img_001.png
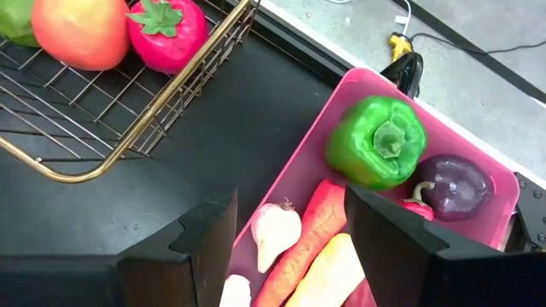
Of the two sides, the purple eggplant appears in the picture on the right.
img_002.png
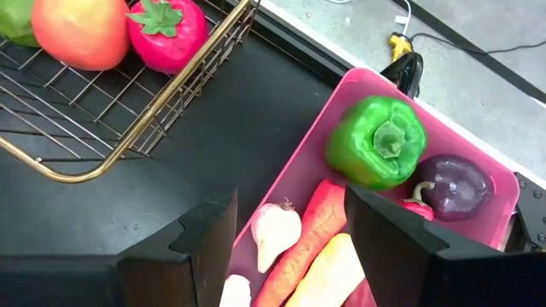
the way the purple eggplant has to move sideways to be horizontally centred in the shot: left.
